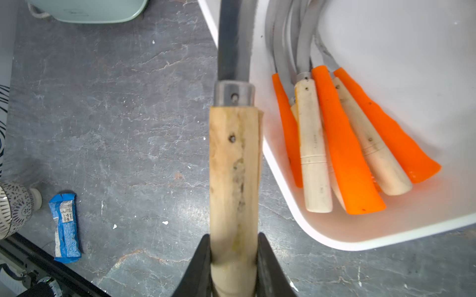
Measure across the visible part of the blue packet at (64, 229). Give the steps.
Actual span ≈ 13.3 cm
Opposite edges: (61, 194), (68, 262)
Span in the image = √((68 − 61)² + (262 − 194)²) = 68 px
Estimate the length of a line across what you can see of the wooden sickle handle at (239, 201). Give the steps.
Actual span ≈ 2.0 cm
Opposite edges: (209, 201), (258, 201)
Span in the image = 258 − 209 = 49 px
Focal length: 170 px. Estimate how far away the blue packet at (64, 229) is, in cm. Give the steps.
Distance from the camera = focal length × actual span ÷ span in the image = 170 × 13.3 ÷ 68 = 33.2 cm
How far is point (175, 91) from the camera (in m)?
0.275
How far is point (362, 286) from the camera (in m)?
0.218
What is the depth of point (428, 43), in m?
0.184
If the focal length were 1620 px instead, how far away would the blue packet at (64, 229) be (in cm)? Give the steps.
Distance from the camera = focal length × actual span ÷ span in the image = 1620 × 13.3 ÷ 68 = 316.9 cm
